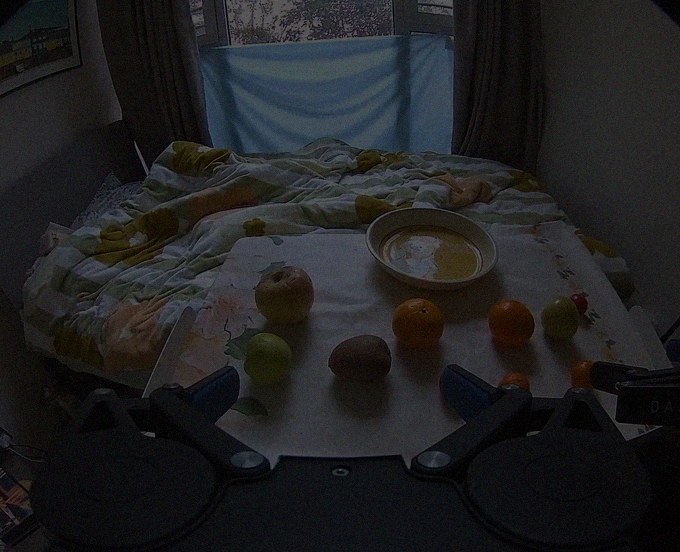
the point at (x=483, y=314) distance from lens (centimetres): 37.2
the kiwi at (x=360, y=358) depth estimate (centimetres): 29.8
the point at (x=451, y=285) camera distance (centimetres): 37.9
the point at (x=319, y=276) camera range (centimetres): 44.2
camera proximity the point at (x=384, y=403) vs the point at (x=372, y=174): point at (x=384, y=403)
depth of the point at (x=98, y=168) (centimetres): 103.3
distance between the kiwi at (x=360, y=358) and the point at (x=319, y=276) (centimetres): 17.6
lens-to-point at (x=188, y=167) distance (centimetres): 101.0
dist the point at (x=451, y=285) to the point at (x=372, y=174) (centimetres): 89.5
